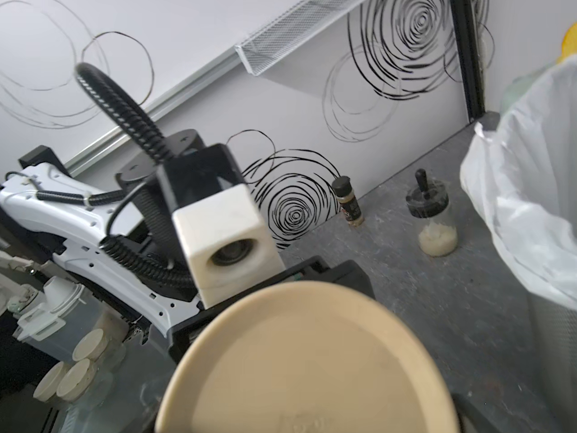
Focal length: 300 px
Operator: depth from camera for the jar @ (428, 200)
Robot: About 46.8 centimetres
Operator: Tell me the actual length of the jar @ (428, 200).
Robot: About 14.8 centimetres
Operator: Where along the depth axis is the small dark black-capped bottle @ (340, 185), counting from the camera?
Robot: About 63.7 centimetres
